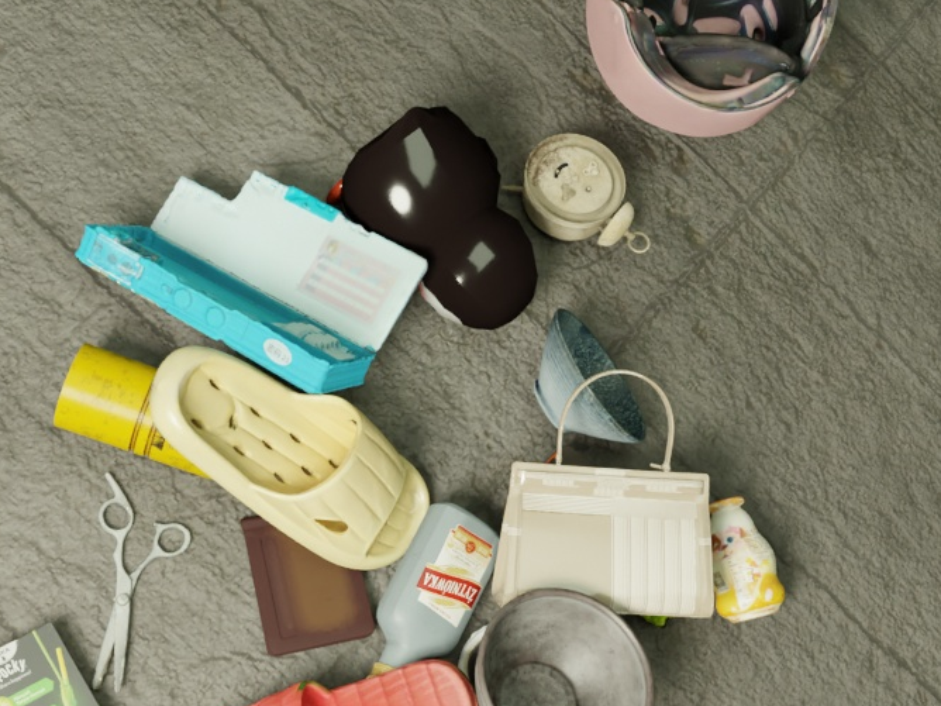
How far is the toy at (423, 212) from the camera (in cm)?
109.4
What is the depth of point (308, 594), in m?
1.042
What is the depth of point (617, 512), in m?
1.030
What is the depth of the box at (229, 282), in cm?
103.5
